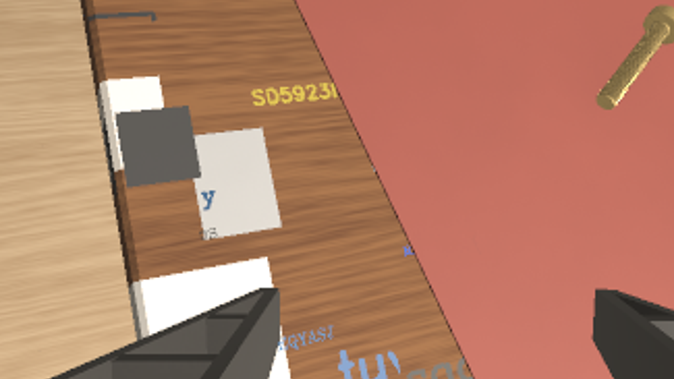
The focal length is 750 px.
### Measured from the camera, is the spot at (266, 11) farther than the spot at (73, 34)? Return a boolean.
False

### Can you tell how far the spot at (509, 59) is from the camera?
27.4 cm

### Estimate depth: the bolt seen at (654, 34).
28.5 cm

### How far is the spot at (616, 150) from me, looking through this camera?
28.1 cm

